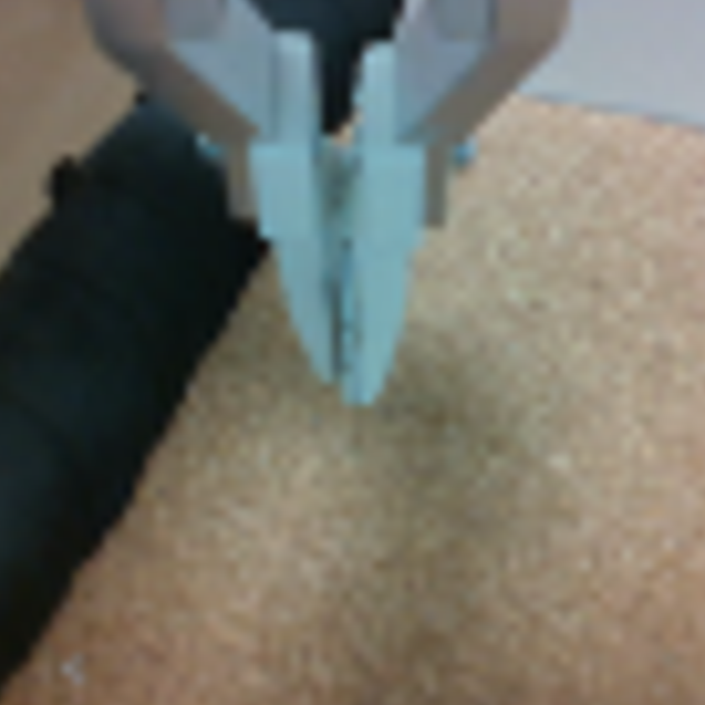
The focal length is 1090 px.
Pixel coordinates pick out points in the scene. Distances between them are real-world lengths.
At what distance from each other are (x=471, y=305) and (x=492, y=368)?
0.088ft

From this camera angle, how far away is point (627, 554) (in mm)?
294

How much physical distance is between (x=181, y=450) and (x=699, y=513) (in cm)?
14.7

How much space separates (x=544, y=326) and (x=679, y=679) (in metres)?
0.119

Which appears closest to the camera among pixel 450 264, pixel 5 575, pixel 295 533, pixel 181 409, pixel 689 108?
pixel 5 575

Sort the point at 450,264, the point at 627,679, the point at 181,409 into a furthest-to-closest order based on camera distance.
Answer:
the point at 450,264 > the point at 181,409 > the point at 627,679

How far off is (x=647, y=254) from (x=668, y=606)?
131 millimetres

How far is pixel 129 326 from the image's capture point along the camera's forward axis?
0.288 meters

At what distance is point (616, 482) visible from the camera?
0.309 meters

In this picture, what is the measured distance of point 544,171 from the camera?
39.6 cm

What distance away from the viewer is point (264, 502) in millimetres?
307

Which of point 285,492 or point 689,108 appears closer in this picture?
point 285,492

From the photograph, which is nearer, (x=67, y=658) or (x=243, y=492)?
(x=67, y=658)

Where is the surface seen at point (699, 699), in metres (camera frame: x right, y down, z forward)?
(0.084, 0.085, 0.268)

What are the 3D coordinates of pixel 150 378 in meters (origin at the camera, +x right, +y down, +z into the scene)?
(-0.054, 0.007, 0.293)

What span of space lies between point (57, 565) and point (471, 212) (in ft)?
0.627

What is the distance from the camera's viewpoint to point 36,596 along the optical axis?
0.260 meters

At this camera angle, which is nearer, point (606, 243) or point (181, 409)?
point (181, 409)

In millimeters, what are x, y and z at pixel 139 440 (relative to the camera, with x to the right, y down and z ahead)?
(-57, 24, 294)

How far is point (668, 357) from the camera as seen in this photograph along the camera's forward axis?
338mm

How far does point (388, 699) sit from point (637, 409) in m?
0.117

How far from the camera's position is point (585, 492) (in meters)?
0.307

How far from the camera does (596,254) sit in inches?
14.49
